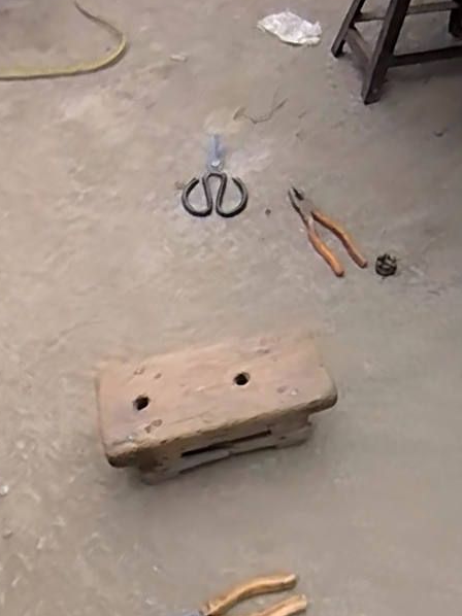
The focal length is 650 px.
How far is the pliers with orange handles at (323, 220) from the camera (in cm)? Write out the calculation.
Edge pixels: (295, 187), (362, 269)
True size ≈ 16.9 cm
Apparent size = sqrt((362 - 295)^2 + (269 - 187)^2) = 106 px
Depth = focal length * true size / apparent size = 650 * 16.9 / 106 = 103.6 cm
